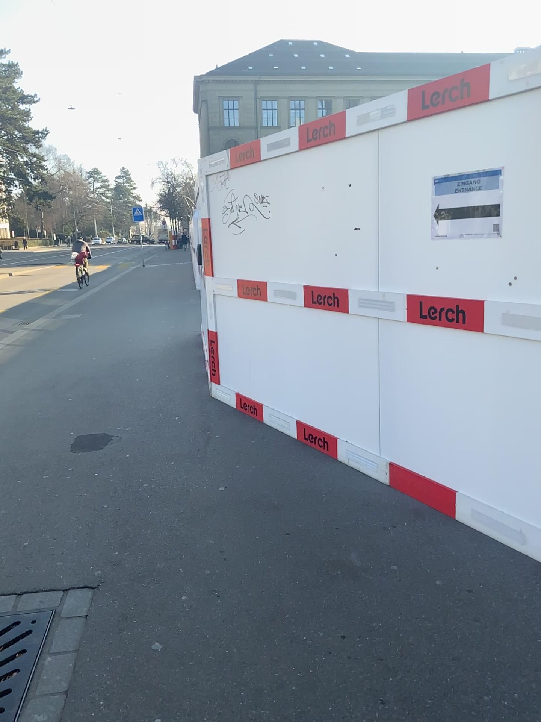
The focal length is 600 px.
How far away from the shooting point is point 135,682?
2039 millimetres

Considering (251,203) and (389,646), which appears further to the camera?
(251,203)

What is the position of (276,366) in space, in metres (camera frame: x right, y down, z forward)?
(0.05, 0.10, 4.57)

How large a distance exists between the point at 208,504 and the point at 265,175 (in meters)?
2.37

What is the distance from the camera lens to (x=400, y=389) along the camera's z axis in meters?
3.35

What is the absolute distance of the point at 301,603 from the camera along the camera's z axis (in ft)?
7.91

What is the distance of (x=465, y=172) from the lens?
8.92 ft

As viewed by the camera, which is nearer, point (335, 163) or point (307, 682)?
point (307, 682)

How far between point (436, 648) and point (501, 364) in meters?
1.26

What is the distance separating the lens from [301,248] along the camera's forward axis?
401 cm

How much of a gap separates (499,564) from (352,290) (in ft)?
5.55

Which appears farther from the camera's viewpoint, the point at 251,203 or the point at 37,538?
the point at 251,203

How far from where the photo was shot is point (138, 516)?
323 centimetres

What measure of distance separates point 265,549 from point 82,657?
3.11ft

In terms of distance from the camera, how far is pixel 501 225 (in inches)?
102

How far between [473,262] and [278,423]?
226 centimetres

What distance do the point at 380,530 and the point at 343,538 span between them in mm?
197

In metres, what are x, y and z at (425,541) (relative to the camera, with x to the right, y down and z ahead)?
(0.74, 0.89, 2.83)

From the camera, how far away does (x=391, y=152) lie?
10.3 ft

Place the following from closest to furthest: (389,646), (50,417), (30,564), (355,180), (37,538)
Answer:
(389,646)
(30,564)
(37,538)
(355,180)
(50,417)

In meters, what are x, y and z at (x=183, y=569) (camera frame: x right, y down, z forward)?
(-0.39, 0.98, 2.70)

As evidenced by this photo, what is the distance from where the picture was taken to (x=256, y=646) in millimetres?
2178

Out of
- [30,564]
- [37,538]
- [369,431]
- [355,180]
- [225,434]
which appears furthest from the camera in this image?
[225,434]
